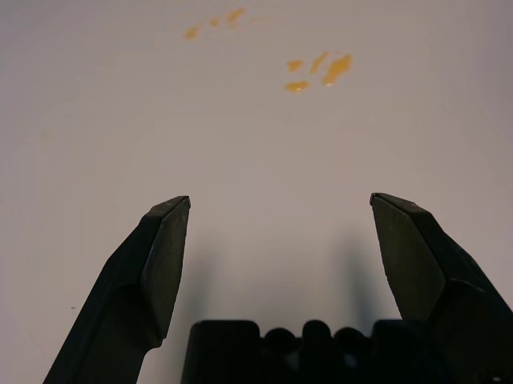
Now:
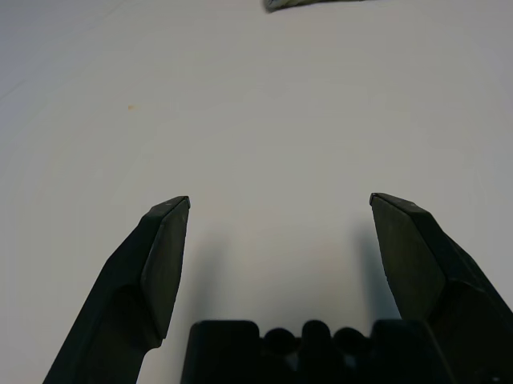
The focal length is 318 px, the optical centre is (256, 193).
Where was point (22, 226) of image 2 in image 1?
out of view
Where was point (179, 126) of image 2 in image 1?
[100, 162]
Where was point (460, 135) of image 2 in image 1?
[356, 165]
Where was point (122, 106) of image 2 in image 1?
[35, 140]
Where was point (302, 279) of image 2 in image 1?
[226, 313]
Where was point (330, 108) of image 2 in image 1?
[247, 140]
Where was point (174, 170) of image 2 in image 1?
[97, 211]
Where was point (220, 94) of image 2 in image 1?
[141, 127]
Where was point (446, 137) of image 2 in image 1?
[345, 167]
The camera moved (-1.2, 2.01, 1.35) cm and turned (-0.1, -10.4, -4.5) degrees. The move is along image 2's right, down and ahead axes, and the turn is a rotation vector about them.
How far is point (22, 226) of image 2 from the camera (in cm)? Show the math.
Match in image 1: out of view, so can't triangulate
Estimated depth ≈ 21.6 cm
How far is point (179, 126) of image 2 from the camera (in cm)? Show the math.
Match in image 1: (100, 162)
Lens distortion: small
With the camera's turn undone = (100, 162) rotated by (0.1, 10.4, 4.5) degrees = (169, 154)
Shift in y = 154 - 126 = 28 px
Pixels from centre = 154 - 193 = -39 px
Depth = (focal length × move down - pixels from centre × move ahead) / shift = (318 × 2.01 - (-39) × 1.35) / 28 = (639.18 - (-52.65)) / 28 = 691.83 / 28 = 24.7 cm
